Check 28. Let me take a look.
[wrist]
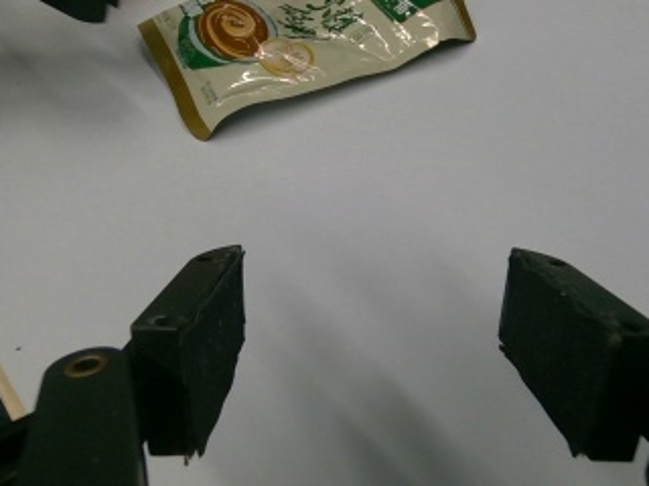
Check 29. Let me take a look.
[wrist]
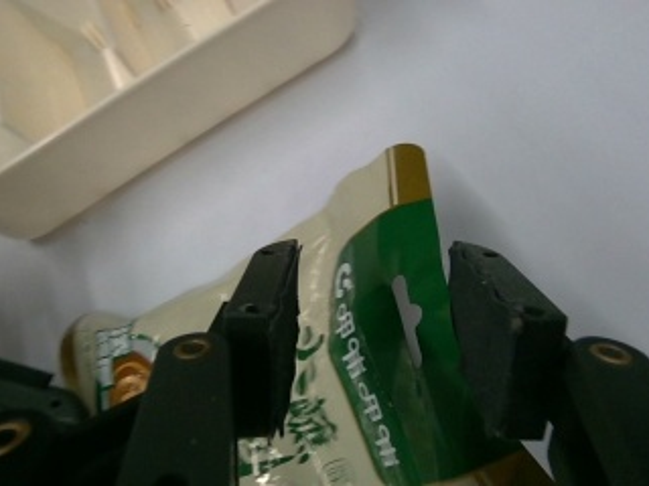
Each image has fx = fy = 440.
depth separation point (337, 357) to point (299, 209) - 5.3cm.
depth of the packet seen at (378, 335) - 13.7cm.
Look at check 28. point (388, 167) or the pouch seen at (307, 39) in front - Point (388, 167).
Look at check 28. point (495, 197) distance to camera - 18.2cm.
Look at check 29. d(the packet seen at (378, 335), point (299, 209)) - 7.8cm.
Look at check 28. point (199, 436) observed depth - 7.2cm.
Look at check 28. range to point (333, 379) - 14.2cm.
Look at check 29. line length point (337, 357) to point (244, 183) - 10.4cm.
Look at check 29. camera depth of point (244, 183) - 21.2cm.
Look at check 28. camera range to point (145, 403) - 6.9cm.
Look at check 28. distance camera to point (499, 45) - 24.7cm.
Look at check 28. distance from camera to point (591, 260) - 16.1cm.
